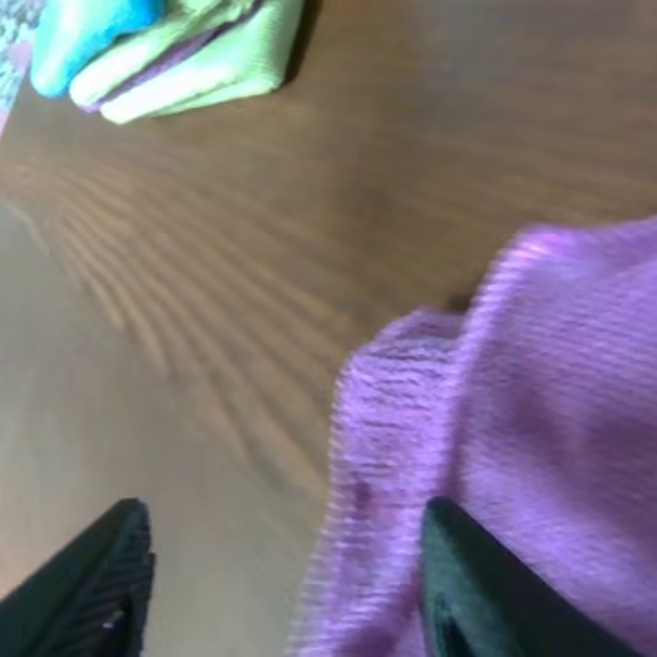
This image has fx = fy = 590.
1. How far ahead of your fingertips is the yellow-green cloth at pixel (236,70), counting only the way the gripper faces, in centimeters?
23.2 centimeters.
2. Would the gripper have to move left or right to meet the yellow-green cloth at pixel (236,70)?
Left.
